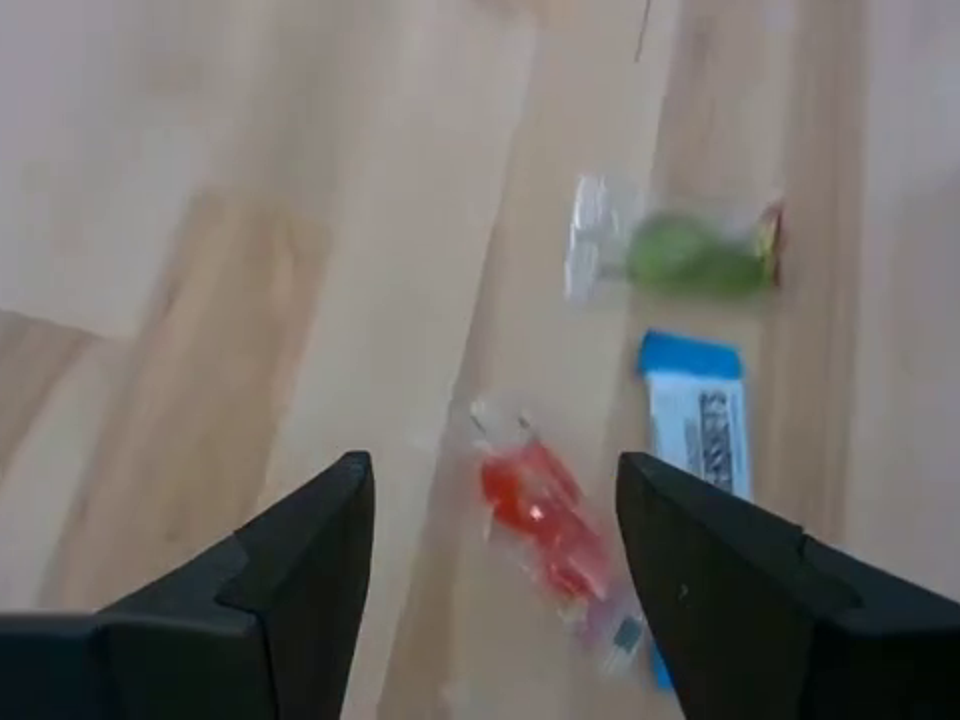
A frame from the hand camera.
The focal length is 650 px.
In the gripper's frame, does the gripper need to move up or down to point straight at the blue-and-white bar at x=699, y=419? Down.
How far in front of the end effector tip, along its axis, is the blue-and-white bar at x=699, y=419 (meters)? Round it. ~0.07 m.
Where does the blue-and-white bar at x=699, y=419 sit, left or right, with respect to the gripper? Right.
